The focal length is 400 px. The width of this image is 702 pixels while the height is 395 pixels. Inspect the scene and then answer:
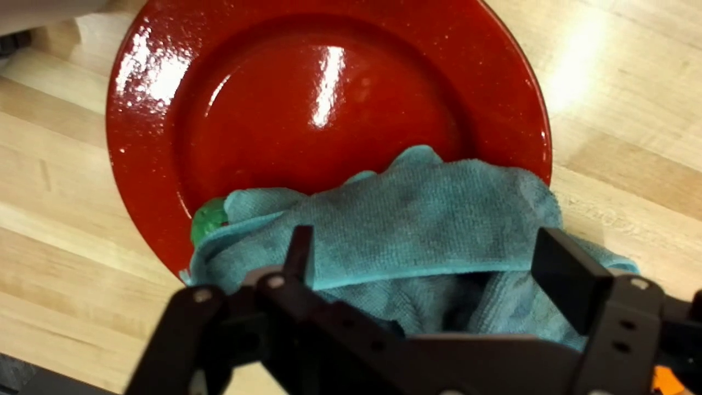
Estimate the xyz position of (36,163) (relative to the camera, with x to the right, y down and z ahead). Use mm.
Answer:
(-226, -25, 289)

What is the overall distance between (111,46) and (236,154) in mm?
95

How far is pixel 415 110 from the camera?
229 mm

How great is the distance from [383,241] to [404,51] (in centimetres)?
10.0

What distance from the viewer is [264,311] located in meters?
0.11

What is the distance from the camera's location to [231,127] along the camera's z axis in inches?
9.77

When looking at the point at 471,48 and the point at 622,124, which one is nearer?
the point at 471,48

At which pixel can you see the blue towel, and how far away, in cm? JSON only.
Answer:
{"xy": [406, 222], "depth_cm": 19.6}

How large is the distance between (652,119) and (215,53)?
0.786 ft

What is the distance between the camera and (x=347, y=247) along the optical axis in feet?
0.64

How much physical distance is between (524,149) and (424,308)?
99 mm

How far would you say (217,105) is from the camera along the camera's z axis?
24.3 centimetres

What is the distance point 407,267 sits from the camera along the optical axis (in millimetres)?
187

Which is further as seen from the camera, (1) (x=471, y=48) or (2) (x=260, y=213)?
(2) (x=260, y=213)

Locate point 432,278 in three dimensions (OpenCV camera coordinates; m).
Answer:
(0.040, 0.040, 0.200)

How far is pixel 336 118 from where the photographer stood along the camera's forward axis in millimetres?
238

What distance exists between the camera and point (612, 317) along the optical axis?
93 mm

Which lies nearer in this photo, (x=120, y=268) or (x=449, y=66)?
(x=449, y=66)
